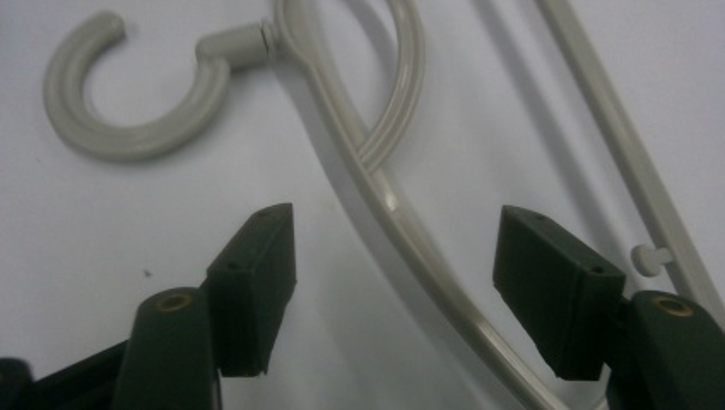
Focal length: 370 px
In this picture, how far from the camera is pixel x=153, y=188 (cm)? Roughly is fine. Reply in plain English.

Looking through the camera, pixel x=153, y=188 is about 13 cm away.

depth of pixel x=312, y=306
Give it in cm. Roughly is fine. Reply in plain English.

Pixel x=312, y=306 has a depth from the camera of 12 cm.

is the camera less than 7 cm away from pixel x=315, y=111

No

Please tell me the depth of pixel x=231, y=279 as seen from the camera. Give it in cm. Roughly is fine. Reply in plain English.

The z-distance from the camera to pixel x=231, y=279 is 6 cm.

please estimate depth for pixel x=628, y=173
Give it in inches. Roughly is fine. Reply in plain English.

Seen from the camera, pixel x=628, y=173 lies at a depth of 6 in.

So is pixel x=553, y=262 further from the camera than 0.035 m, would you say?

Yes

